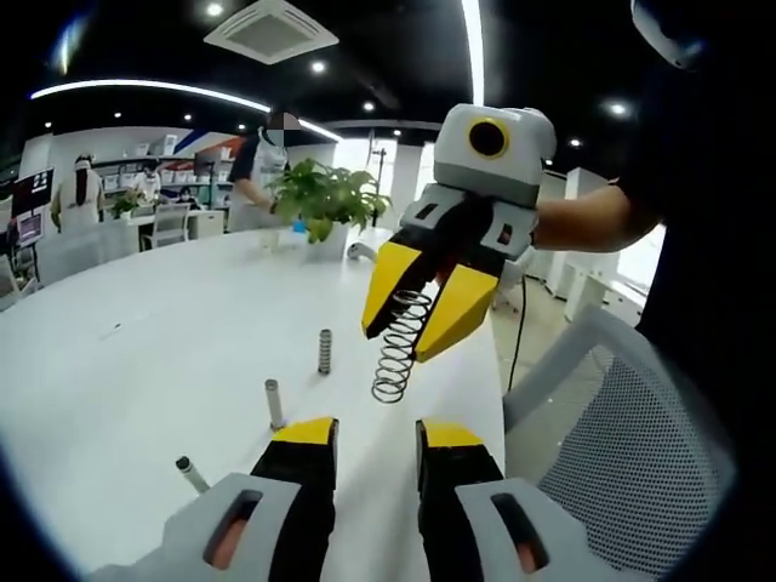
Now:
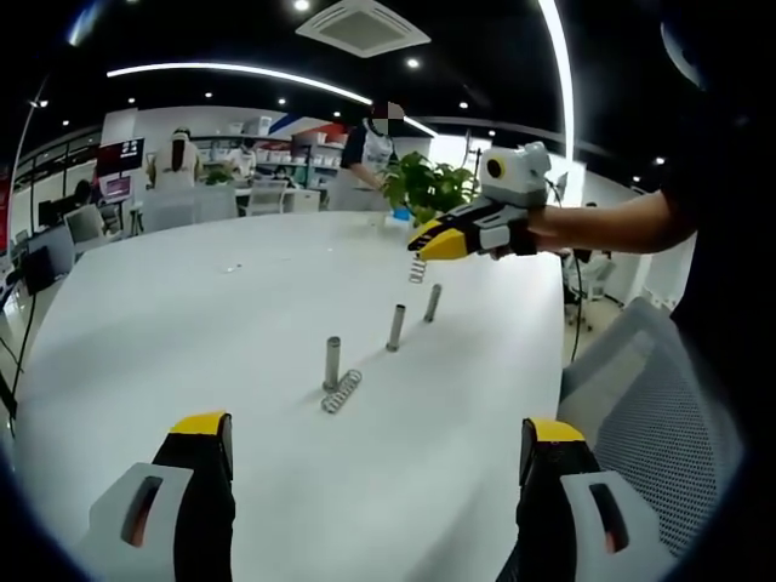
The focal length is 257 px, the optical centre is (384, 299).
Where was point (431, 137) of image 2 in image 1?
[335, 142]
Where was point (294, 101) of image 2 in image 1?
[199, 115]
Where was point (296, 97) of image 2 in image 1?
[202, 111]
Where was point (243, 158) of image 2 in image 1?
[147, 182]
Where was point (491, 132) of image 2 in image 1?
[396, 132]
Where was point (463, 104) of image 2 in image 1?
[368, 106]
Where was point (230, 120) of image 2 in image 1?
[138, 141]
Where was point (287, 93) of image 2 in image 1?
[194, 108]
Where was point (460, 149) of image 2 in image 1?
[363, 151]
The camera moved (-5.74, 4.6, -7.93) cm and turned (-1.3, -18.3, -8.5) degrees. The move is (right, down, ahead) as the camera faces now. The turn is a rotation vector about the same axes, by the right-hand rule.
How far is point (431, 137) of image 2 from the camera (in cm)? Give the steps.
In image 1: (335, 142)
Lens distortion: too large to triangulate
Estimated depth: about 489.6 cm
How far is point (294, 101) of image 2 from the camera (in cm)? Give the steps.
In image 1: (199, 115)
Lens distortion: too large to triangulate
Estimated depth: about 360.7 cm
